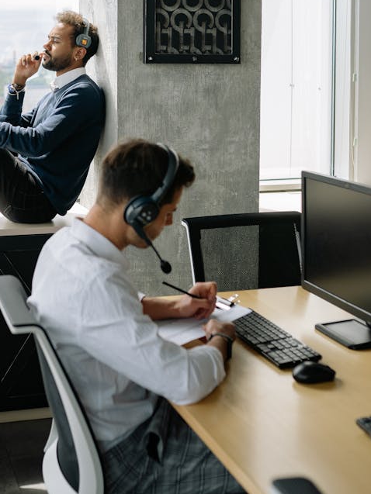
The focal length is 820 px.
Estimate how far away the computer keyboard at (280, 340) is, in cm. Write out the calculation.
Opposite edges: (246, 314), (316, 361)
Actual size ≈ 20.2 cm
Apparent size = √((316 − 246)² + (361 − 314)²) = 84 px
Depth = focal length × actual size ÷ apparent size = 820 × 20.2 ÷ 84 = 197.2 cm
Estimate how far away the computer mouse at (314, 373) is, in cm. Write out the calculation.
Opposite edges: (292, 373), (335, 373)
Actual size ≈ 9.2 cm
Apparent size = 335 − 292 = 43 px
Depth = focal length × actual size ÷ apparent size = 820 × 9.2 ÷ 43 = 175.4 cm
